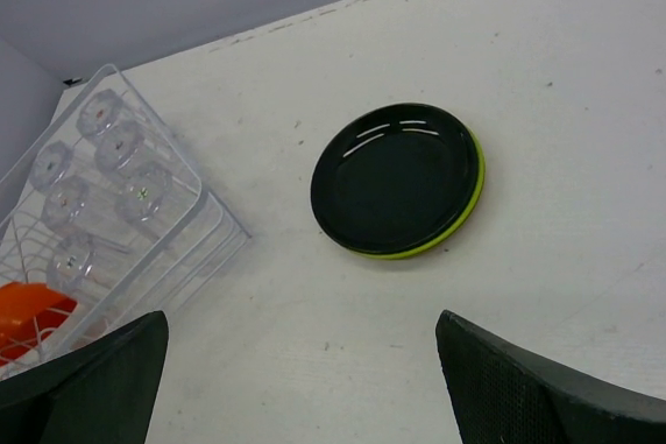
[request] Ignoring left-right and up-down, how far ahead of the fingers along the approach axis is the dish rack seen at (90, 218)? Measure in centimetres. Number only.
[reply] 25.4
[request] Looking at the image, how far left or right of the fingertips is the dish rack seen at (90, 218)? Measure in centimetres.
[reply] 22.3 to the left
